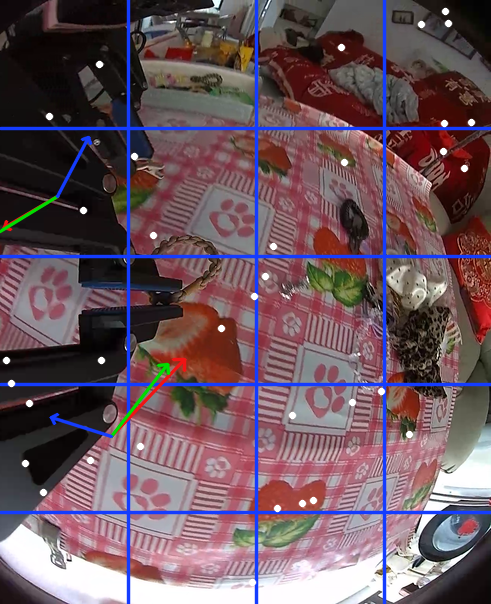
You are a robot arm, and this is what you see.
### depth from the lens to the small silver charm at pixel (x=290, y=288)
The depth is 19.9 cm.

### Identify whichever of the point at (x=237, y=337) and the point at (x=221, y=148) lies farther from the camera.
The point at (x=221, y=148) is further.

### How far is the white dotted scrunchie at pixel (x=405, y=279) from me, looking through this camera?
Around 20.7 cm.

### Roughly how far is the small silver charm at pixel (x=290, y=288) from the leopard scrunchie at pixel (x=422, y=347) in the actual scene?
16.8 cm or so.

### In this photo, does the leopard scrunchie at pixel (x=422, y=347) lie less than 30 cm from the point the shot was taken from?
Yes

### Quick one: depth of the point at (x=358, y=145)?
36.5 cm or so.

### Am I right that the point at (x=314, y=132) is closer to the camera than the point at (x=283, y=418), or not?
No

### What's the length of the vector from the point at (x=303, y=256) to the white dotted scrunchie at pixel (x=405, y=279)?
I get 12.8 cm.

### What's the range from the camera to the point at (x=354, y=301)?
I'd say 21.5 cm.

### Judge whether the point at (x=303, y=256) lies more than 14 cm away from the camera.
Yes

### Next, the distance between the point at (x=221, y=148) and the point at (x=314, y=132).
Somewhere around 21.6 cm.

